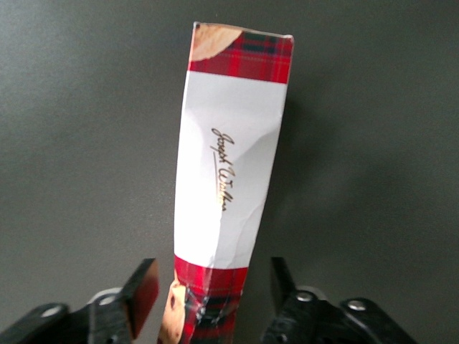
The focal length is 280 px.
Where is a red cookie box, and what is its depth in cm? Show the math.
Position in the image: (231, 173)
Endpoints: (176, 180), (266, 194)
Size in pixels = √((266 − 176)² + (194 − 180)²) = 91 px
Physical size ≈ 3.7 cm
Distance = focal length × physical size / size in pixels = 280 × 3.7 / 91 = 11.4 cm
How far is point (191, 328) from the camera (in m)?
0.112
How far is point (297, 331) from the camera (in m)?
0.084
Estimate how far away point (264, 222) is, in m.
0.192
